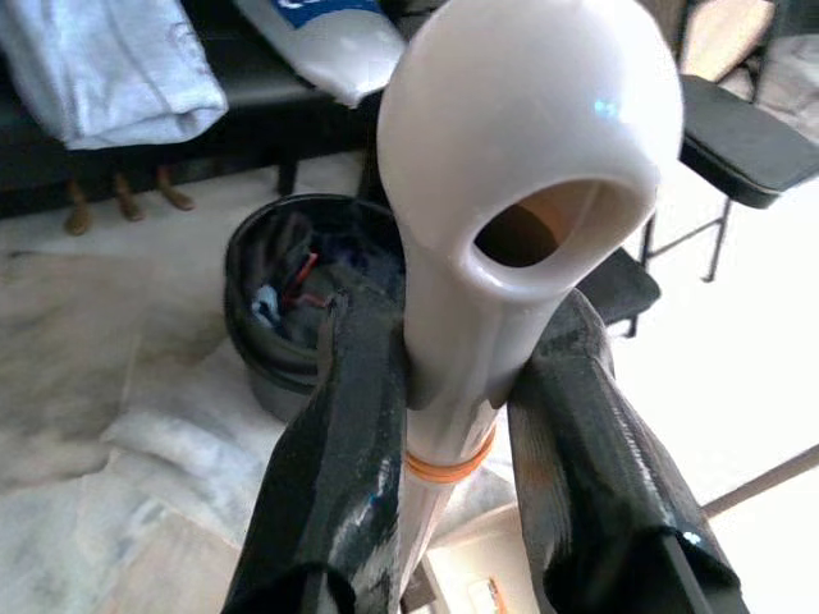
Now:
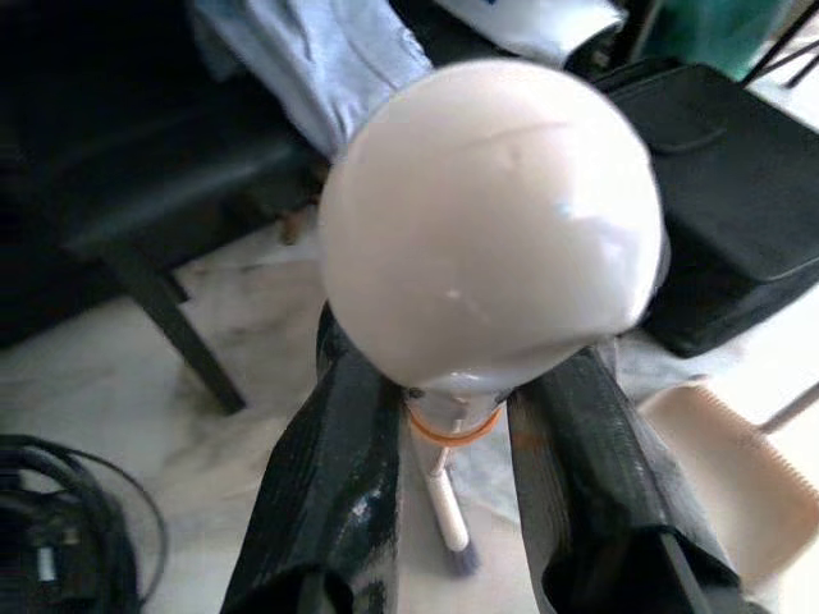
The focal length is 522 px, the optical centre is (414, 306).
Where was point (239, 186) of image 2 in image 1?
out of view
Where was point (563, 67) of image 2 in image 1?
[360, 107]
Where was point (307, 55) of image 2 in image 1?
[46, 17]
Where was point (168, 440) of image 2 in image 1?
out of view
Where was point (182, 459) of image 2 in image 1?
out of view
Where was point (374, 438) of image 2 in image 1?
on the gripper
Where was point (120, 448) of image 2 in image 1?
out of view
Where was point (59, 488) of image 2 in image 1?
out of view
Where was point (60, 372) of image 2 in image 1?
out of view
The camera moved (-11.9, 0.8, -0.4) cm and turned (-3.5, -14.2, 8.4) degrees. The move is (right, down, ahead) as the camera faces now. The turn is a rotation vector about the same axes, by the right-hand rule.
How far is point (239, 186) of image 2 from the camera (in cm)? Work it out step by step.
Match in image 1: out of view, so can't triangulate
Depth by eye ≈ 48.2 cm
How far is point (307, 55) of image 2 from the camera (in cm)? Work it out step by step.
Match in image 1: (46, 17)
Lens distortion: small
With the camera's turn undone = (46, 17) rotated by (3.5, 14.2, -8.4) degrees = (171, 60)
Disparity in x = 171 − 307 = -136 px
Pixels from centre = 171 − 414 = -243 px
Depth = (focal length × move right − pixels from centre × move ahead) ÷ disparity = (522 × (-11.9) − (-243) × (-0.4)) ÷ (-136) = (-6211.8 − 97.2) ÷ (-136) = -6309 ÷ (-136) = 46.4 cm
